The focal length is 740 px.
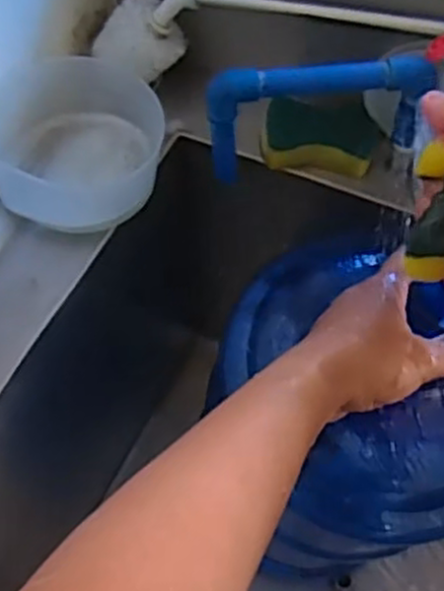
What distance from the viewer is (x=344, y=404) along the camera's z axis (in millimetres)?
407

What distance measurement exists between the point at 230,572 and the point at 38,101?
49.9 cm

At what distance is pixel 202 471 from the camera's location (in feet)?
1.06

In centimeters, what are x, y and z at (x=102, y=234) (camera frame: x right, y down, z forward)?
(-10.4, -5.2, 63.8)

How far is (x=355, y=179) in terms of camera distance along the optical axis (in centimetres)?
65.6

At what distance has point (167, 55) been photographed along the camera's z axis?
0.69 meters

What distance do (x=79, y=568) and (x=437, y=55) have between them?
45.2 cm

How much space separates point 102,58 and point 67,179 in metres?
0.13

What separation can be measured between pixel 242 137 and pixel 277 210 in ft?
0.47

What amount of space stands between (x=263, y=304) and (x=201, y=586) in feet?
1.02

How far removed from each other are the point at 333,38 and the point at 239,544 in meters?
0.49

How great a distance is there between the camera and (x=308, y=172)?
2.181ft

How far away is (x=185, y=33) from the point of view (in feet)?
2.29

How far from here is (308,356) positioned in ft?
1.31

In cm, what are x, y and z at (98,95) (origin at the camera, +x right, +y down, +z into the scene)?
(-11.7, -18.9, 69.8)

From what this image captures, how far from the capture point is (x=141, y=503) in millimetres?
299

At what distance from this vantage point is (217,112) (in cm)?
58.7

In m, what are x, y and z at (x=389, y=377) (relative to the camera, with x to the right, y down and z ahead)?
(0.092, 0.046, 0.408)
